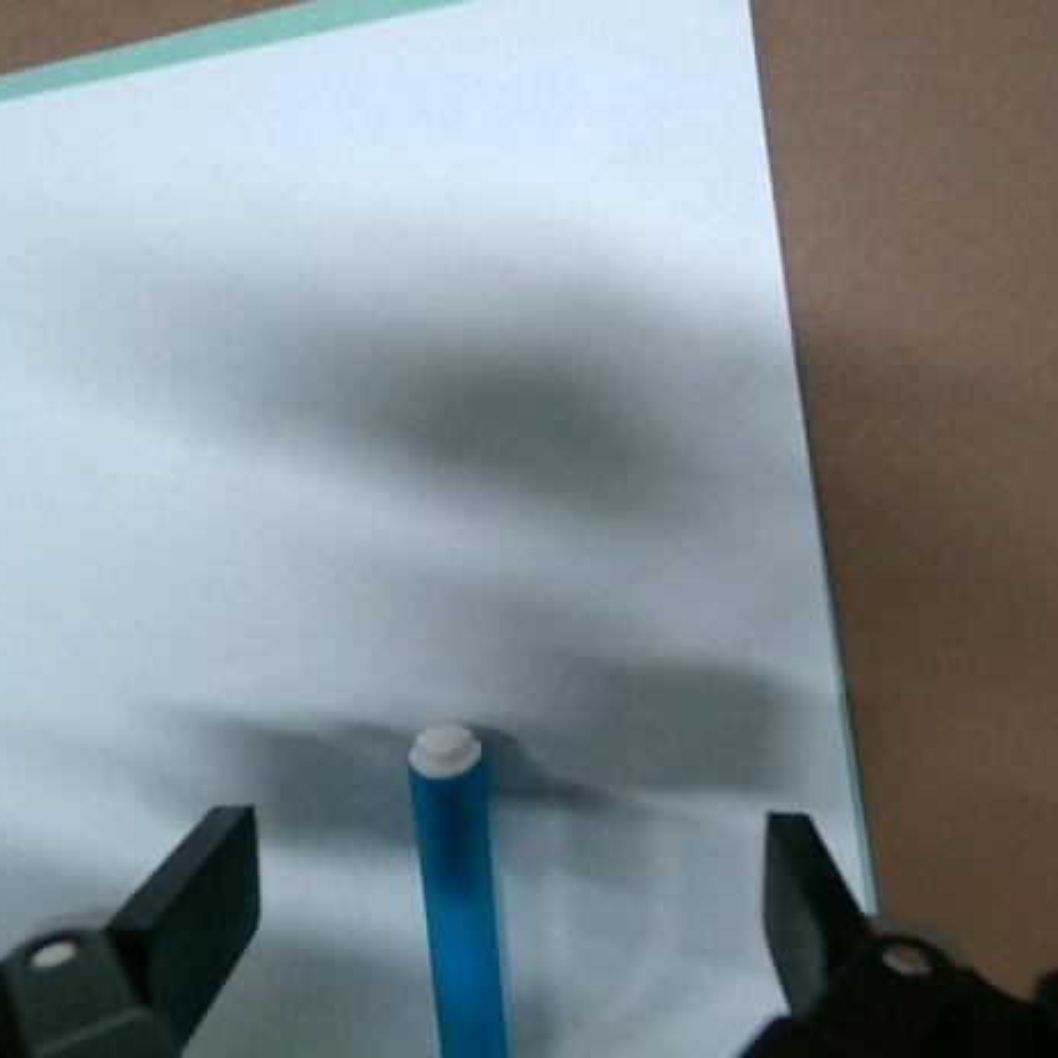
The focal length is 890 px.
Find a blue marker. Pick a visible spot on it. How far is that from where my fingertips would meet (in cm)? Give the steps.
Where the fingertips would meet: at (519, 836), depth ≈ 16.4 cm
Blue marker: at (448, 767), depth ≈ 18.1 cm
Forward = object depth - fingertip depth = 18.1 - 16.4 = 1.7 cm
Right of the fingertips ≈ -1.6 cm
Down from the fingertips ≈ -0.8 cm
Distance = √(forward² + right² + down²) = √(1.7² + (-1.6)² + (-0.8)²) = 2.5 cm
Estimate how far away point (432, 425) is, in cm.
17.4
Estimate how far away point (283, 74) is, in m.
0.159
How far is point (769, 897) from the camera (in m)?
0.144
